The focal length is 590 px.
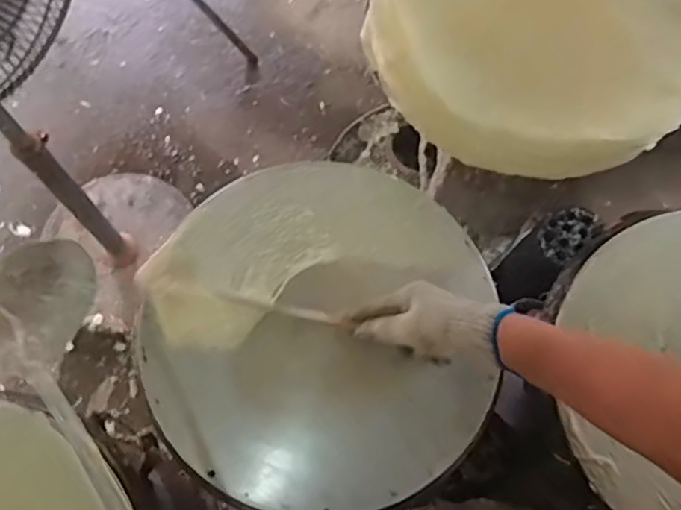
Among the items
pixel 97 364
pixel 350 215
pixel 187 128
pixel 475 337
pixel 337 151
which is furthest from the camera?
pixel 187 128

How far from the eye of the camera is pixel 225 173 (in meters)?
1.636

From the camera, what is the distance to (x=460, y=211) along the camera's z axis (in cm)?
105.3

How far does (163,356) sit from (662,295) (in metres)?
0.549

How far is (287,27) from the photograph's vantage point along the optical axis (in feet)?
5.883

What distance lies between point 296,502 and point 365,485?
7.3 centimetres

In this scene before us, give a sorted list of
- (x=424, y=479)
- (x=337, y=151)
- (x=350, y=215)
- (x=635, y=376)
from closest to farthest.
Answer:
1. (x=635, y=376)
2. (x=424, y=479)
3. (x=350, y=215)
4. (x=337, y=151)

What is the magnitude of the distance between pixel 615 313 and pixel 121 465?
0.560 m

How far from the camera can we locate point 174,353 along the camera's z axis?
0.617 m

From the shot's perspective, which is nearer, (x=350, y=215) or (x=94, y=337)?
(x=350, y=215)

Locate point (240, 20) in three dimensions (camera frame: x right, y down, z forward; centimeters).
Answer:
(-30.1, -70.1, 181.0)

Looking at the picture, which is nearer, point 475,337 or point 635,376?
point 635,376

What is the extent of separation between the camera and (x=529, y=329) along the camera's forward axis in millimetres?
477

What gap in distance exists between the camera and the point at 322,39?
1.778m

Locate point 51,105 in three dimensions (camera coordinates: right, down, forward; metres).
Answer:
(-0.824, -0.425, 1.677)

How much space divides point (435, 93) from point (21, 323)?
0.485m

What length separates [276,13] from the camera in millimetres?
1811

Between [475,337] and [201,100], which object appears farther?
[201,100]

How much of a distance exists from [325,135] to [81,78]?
0.735 metres

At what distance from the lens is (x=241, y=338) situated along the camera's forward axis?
0.630m

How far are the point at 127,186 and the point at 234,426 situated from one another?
3.606 ft

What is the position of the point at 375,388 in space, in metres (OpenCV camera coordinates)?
(0.037, 0.142, 0.619)

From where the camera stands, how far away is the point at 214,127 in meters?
1.686
